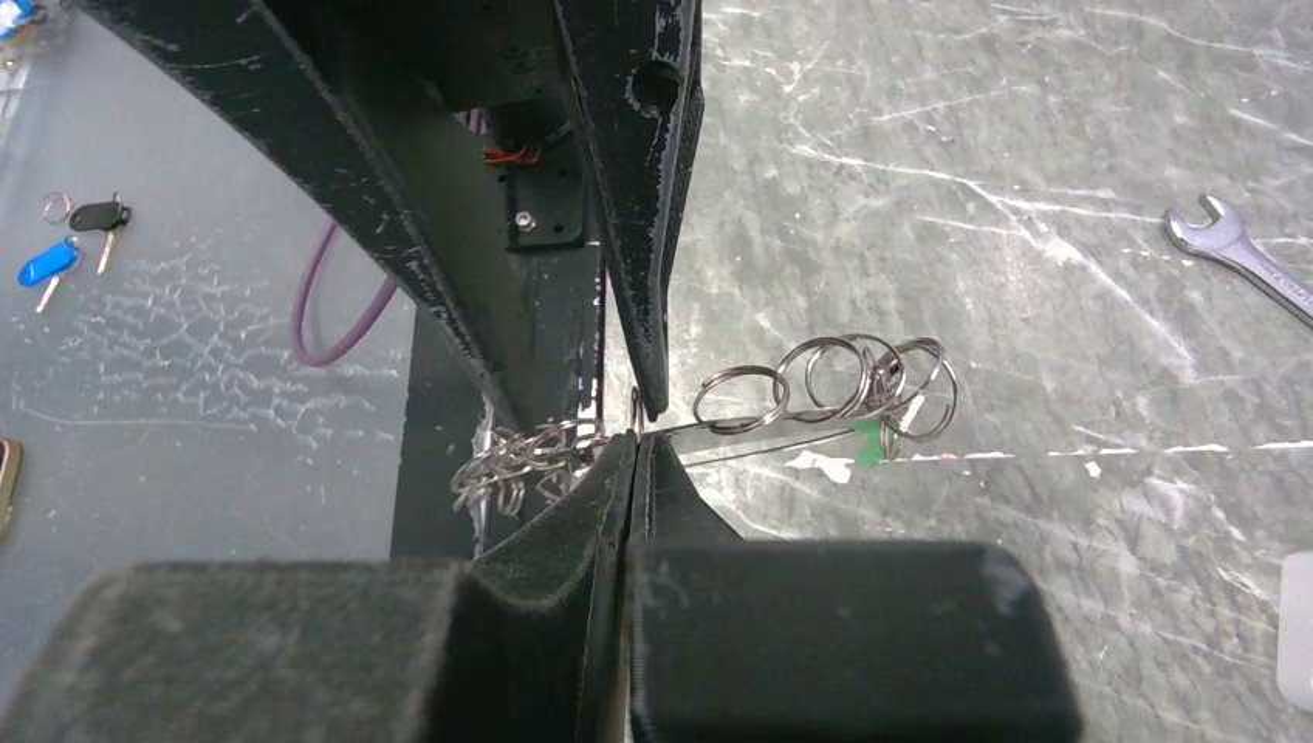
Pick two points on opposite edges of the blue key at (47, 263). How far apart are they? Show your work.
Physical span ≈ 5.0 cm
Opposite edges: (18, 281), (76, 248)
Span in pixels = √((76 − 18)² + (281 − 248)²) = 67 px
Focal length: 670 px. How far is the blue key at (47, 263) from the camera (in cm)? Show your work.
Distance = focal length × physical span ÷ span in pixels = 670 × 5.0 ÷ 67 = 50.0 cm
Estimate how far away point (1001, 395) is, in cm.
35.3
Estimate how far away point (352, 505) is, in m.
0.39
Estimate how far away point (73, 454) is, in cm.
43.4
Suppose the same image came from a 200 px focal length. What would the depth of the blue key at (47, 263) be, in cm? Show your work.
Distance = focal length × physical span ÷ span in pixels = 200 × 5.0 ÷ 67 = 14.9 cm
